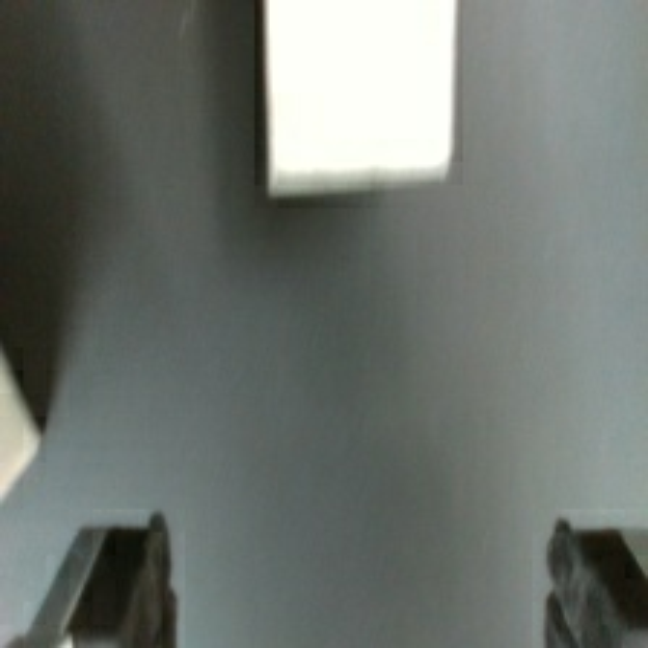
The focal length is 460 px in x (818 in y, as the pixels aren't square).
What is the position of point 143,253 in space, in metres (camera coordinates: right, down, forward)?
(-0.043, -0.008, 0.105)

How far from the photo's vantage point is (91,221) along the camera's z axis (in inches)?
4.07

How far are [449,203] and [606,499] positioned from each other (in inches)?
2.50

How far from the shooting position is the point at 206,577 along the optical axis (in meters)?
0.116

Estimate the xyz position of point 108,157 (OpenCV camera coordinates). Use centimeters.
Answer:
(-4.9, -2.0, 10.2)

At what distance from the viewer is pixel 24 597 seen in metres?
0.113

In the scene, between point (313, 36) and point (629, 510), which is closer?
point (313, 36)

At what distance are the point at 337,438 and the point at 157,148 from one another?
5.7 centimetres

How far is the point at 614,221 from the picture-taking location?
113mm

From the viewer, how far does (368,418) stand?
114mm

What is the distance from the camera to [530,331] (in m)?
0.115

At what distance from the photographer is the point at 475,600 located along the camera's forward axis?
0.123 meters

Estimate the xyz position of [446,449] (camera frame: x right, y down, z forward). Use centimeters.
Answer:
(3.0, 1.9, 11.7)

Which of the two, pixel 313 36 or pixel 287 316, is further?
pixel 287 316

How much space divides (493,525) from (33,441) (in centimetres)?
11.4

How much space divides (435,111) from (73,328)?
0.085 meters

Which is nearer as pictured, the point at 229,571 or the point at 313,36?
the point at 313,36

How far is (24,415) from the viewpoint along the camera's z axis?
0.351 feet

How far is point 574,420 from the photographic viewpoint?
119 millimetres

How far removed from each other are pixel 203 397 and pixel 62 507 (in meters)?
0.038

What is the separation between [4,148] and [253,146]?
0.177 feet
